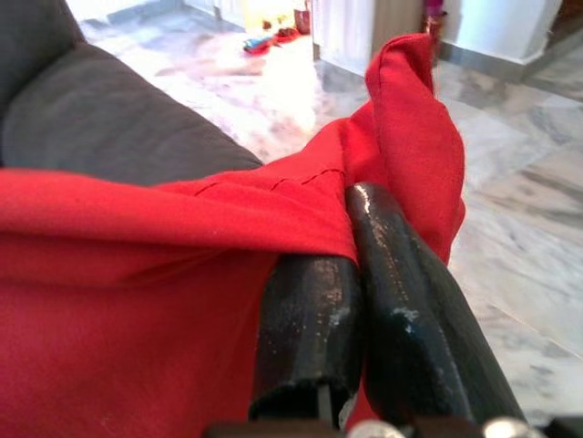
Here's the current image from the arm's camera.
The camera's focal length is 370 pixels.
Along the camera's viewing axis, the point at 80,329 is 87 millimetres out.
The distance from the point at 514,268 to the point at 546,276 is 73 millimetres.
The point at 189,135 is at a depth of 459 millimetres.
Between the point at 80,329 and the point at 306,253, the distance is 63 millimetres.
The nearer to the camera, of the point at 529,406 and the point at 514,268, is the point at 529,406.
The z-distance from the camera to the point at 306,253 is 62 millimetres.
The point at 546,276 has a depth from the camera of 895 millimetres.
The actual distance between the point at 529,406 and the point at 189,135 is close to 807 millimetres.
